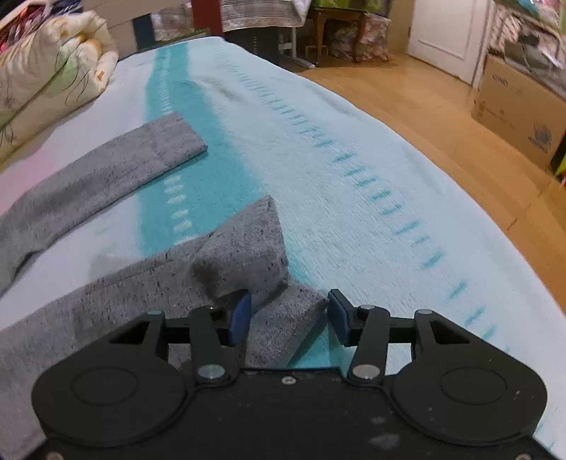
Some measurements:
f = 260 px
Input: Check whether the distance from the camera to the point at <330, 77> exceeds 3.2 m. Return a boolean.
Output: False
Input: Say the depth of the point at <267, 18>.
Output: 1.05 m
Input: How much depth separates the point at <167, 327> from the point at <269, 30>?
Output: 1.13 m
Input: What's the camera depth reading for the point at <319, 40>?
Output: 1.33 m
